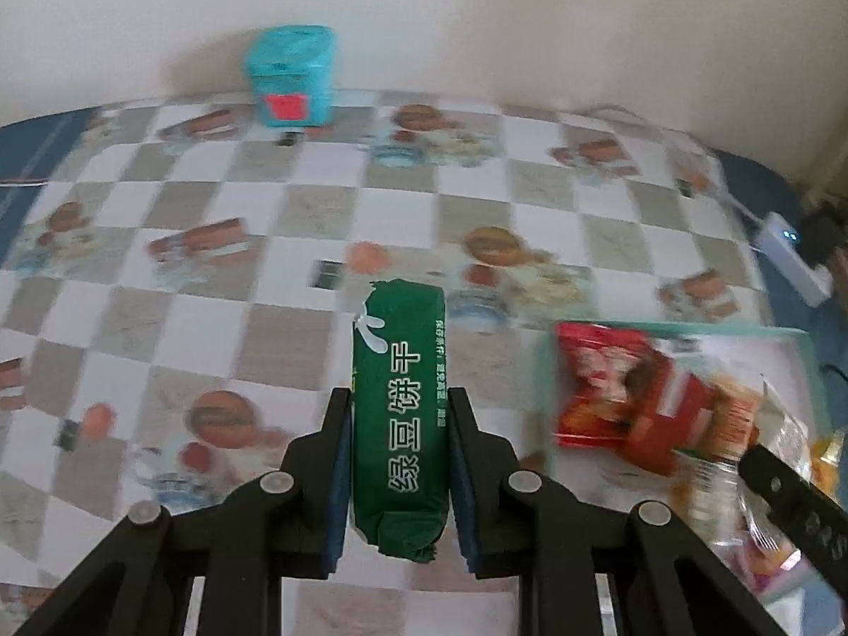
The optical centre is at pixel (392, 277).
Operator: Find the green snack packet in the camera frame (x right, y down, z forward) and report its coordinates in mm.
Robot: 2, 51, 97
